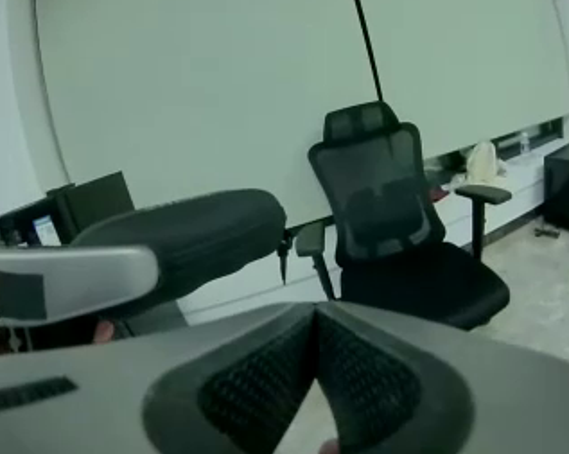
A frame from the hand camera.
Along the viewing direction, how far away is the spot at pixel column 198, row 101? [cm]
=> 123.6 centimetres
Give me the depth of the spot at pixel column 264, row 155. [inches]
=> 53.5 inches
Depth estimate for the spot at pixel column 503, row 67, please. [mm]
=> 1255 millimetres
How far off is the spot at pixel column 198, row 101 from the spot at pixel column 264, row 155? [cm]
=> 43.8 centimetres
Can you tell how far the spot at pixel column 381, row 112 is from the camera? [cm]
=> 112.7 centimetres
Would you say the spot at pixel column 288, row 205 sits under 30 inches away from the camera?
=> no
